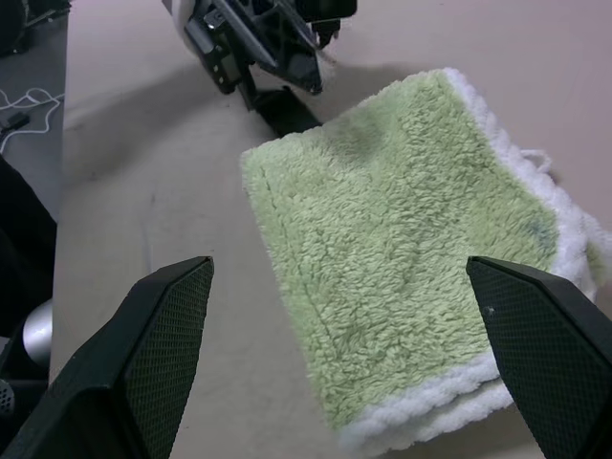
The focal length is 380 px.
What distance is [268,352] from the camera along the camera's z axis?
0.549 ft

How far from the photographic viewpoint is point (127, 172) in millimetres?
255

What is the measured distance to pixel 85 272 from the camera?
8.50 inches

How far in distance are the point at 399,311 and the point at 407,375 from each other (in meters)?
0.023

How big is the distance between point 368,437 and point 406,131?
0.133 meters

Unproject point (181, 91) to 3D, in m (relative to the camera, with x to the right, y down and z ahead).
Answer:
(-0.096, -0.111, 0.299)

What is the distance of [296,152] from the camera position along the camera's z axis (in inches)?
8.15

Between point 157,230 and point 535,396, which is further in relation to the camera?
point 157,230

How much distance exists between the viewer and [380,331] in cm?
14.2

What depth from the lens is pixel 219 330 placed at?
0.587 ft

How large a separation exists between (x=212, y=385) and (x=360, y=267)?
8.4 centimetres

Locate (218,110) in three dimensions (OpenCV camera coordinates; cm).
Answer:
(-6.0, -8.8, 27.5)

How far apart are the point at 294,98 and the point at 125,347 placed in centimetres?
21.4

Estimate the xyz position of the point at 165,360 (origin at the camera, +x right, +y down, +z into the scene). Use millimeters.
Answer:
(-25, 24, 69)

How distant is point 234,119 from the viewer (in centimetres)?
26.6

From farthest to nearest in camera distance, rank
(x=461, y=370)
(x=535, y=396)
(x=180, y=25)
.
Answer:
(x=180, y=25) → (x=461, y=370) → (x=535, y=396)

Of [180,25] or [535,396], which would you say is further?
[180,25]

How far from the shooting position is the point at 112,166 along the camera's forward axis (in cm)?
26.1

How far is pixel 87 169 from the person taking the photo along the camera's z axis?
26.4 centimetres

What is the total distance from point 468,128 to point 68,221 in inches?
9.38

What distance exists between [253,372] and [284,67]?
136mm

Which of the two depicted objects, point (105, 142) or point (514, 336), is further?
point (105, 142)

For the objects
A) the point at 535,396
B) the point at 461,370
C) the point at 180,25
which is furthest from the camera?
the point at 180,25
